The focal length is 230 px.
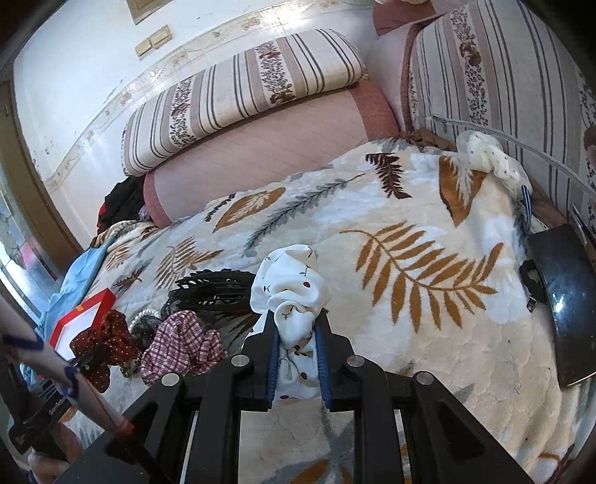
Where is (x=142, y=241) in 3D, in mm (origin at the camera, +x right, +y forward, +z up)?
(-456, 577, 46)

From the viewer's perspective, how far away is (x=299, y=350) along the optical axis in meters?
0.092

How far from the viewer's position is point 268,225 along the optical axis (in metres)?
0.363

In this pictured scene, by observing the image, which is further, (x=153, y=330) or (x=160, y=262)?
(x=160, y=262)

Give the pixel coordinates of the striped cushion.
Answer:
(503,75)

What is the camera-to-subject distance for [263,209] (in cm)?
41.4

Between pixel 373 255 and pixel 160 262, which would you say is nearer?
pixel 373 255

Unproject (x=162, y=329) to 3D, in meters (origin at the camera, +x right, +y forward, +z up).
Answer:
(-0.104, 0.154, -0.058)

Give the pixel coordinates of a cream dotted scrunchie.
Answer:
(492,155)

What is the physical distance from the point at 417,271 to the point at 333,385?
0.553 feet

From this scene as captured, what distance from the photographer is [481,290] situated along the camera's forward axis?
0.497ft

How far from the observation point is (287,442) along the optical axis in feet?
0.398

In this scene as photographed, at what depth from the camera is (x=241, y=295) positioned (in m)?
0.234

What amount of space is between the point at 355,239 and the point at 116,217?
0.887 metres

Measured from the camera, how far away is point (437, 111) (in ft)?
1.103

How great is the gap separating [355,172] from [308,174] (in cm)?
11.5

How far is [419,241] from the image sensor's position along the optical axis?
8.87 inches

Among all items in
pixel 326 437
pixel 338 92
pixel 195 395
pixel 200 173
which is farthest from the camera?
pixel 200 173

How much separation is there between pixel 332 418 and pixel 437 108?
54.1 centimetres
